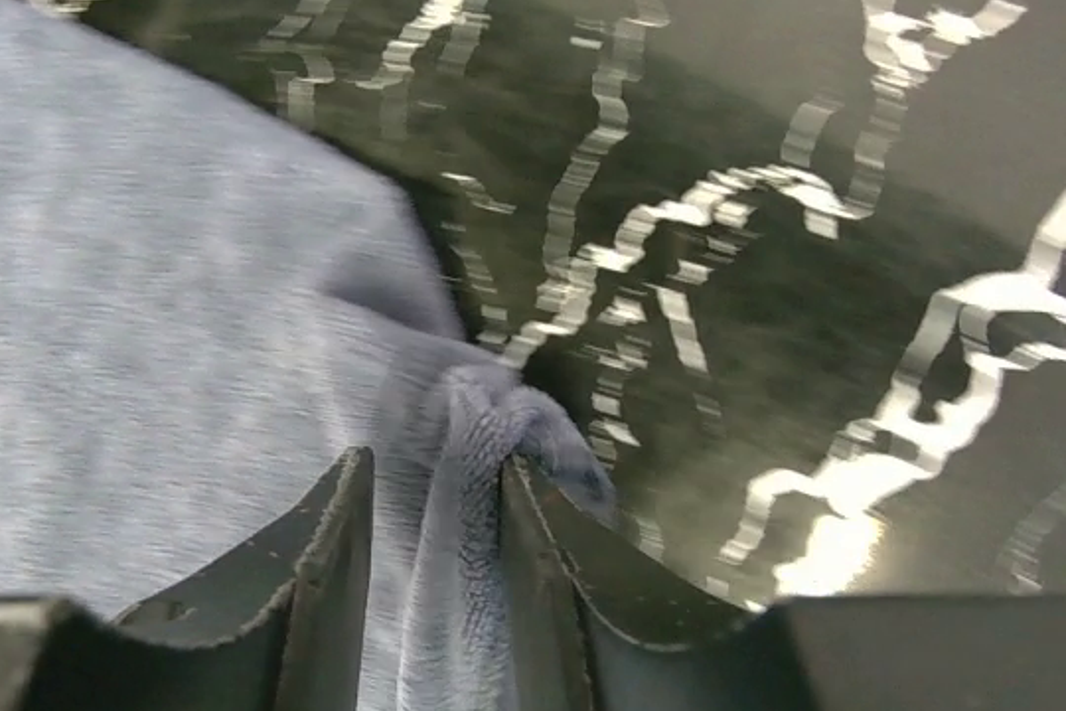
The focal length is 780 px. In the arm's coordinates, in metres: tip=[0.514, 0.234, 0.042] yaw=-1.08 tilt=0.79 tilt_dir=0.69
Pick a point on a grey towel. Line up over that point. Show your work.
Grey towel: at (111, 309)
Spot straight below the gripper: (443, 457)
Offset right in the picture ≈ -0.079 m
Offset up in the picture ≈ 0.030 m
Picture right, in the arm's axes = (cos(yaw), sin(yaw)) = (cos(-1.08), sin(-1.08)) = (0.471, -0.882)
Picture up, in the arm's axes = (-sin(yaw), cos(yaw)) = (0.882, 0.471)
Move = offset right × picture right + offset up × picture up = -0.079 × (0.471, -0.882) + 0.030 × (0.882, 0.471) = (-0.011, 0.084) m
New position = tip + move = (0.514, 0.234) + (-0.011, 0.084) = (0.503, 0.318) m
Length of the move = √((-0.011)² + 0.084²) = 0.085 m
Lined up already (within 0.02 m)? 0.085 ≥ 0.02, so no
